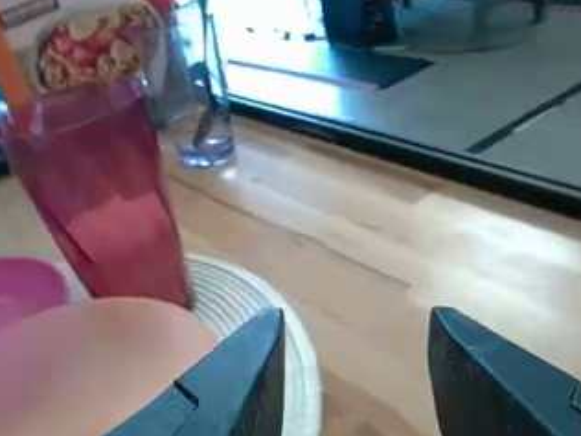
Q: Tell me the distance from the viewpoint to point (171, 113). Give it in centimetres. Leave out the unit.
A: 72.7
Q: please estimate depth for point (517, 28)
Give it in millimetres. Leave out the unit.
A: 2906
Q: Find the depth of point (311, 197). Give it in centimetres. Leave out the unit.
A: 52.8
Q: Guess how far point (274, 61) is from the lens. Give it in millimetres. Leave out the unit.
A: 3478
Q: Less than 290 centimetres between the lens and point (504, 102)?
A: Yes
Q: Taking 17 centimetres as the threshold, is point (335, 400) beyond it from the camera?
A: Yes
